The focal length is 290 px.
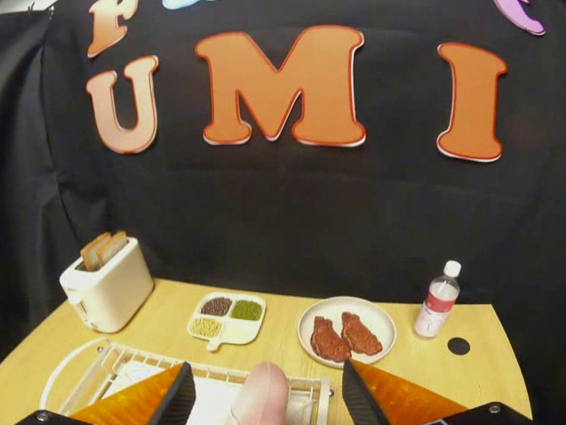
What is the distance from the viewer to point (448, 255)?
0.59 meters

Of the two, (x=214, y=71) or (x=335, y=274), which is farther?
(x=335, y=274)

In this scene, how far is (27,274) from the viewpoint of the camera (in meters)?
0.69

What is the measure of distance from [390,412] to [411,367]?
0.45 metres

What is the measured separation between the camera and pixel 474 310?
54.1cm

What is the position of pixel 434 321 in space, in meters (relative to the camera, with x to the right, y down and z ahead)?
(0.287, 0.221, 0.455)

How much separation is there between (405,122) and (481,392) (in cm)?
58.9

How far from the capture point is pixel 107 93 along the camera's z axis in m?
0.63

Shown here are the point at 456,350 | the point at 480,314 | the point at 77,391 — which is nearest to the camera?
the point at 77,391

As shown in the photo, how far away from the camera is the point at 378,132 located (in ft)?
1.74

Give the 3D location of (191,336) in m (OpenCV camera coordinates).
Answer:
(-0.180, 0.278, 0.506)

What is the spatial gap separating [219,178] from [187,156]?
102 mm

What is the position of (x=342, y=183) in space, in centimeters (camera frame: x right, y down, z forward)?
(12.3, -7.0, 59.4)

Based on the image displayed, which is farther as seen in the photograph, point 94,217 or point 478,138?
point 94,217

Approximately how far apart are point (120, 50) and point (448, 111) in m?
0.80

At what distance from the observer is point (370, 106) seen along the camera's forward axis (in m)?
0.51

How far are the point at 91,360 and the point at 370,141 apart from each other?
0.74 metres

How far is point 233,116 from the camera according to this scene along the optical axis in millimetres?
588

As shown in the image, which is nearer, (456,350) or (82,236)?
(456,350)

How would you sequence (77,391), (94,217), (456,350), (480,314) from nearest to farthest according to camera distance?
(77,391), (456,350), (480,314), (94,217)

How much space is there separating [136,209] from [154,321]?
0.40 meters

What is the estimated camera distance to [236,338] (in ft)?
1.63

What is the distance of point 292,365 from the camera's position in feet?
1.45
